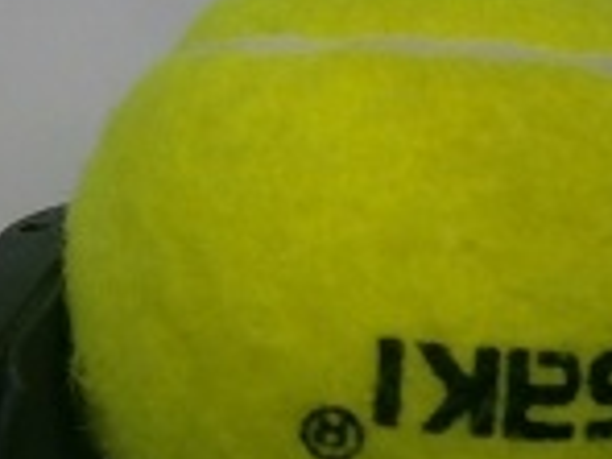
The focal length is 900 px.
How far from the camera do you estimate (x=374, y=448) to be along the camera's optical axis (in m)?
0.062

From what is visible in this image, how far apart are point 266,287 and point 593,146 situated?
25 millimetres

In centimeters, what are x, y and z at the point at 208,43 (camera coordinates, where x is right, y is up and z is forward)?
(-0.8, 1.5, 7.1)

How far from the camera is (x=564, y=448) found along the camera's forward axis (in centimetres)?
6.1

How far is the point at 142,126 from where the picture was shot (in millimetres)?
71

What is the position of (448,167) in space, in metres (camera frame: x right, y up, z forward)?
(0.010, 0.004, 0.061)

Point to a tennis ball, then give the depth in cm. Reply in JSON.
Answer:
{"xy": [427, 303], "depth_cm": 6.0}

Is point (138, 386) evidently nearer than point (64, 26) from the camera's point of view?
Yes

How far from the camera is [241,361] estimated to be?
6.3 centimetres

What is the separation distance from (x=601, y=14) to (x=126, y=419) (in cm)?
4.9

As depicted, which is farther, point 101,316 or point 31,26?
point 31,26

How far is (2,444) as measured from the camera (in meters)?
0.068

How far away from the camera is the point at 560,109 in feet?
0.206

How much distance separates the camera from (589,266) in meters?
0.061

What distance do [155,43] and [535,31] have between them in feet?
0.411

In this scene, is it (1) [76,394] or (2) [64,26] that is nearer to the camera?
(1) [76,394]

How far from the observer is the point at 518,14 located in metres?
0.067
